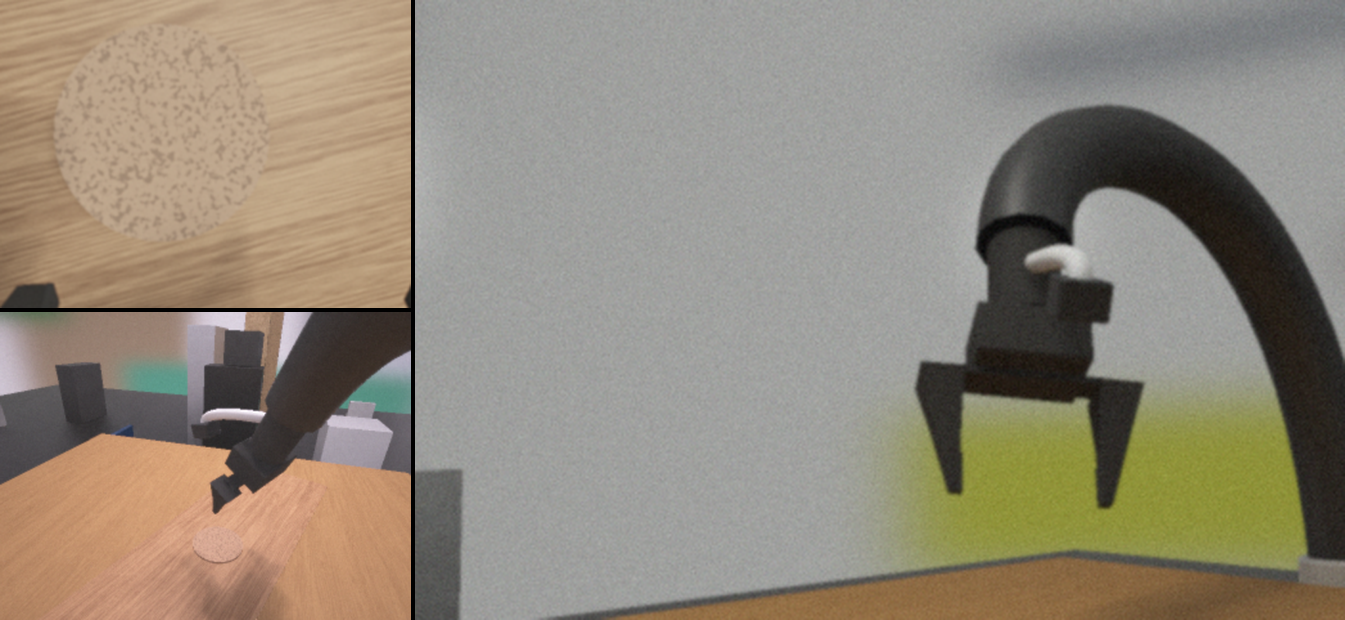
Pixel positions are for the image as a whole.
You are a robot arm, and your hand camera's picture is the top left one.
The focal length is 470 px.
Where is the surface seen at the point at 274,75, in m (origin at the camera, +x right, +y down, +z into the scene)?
(0.031, -0.034, 0.217)

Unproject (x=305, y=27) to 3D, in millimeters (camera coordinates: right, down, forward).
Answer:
(44, -55, 216)

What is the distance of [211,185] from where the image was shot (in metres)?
0.214

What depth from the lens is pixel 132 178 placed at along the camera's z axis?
8.18 inches

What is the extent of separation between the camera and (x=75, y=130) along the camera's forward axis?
0.660 feet

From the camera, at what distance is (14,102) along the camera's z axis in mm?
200

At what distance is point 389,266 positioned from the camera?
0.786 ft

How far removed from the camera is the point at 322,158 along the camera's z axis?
0.226m

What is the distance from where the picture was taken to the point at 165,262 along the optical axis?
21.9cm

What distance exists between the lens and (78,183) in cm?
20.4

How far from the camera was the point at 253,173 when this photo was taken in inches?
8.53
